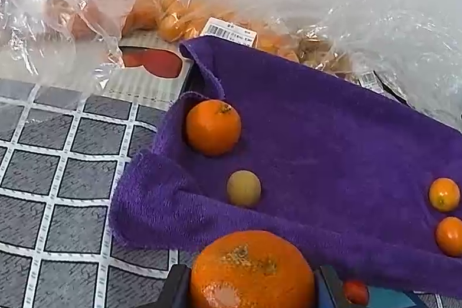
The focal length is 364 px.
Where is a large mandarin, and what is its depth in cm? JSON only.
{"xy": [252, 289], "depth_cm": 10.0}
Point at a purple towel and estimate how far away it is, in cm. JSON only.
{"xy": [329, 151], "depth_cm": 32.5}
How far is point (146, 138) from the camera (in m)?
0.26
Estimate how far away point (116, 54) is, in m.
0.25
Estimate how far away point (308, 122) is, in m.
0.34
